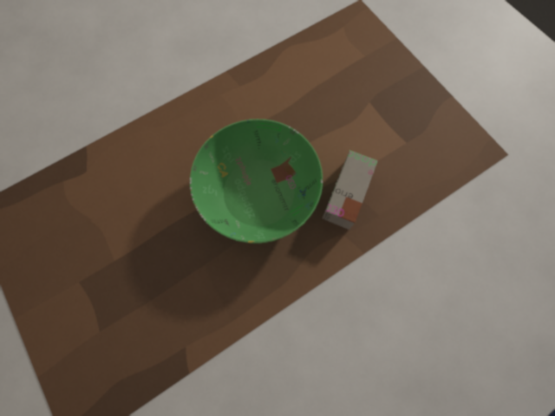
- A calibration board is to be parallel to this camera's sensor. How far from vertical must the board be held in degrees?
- about 73°
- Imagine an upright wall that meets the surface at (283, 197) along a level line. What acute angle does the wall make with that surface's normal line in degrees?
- about 0°
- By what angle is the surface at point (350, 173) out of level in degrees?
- about 0°
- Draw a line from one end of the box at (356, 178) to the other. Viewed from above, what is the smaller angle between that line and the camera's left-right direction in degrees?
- about 67°
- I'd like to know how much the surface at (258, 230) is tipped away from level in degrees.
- about 46°
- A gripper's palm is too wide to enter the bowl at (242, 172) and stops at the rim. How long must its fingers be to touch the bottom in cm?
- about 4 centimetres
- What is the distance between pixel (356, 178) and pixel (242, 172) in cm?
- about 12 centimetres
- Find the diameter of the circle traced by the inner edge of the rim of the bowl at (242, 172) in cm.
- about 12 centimetres
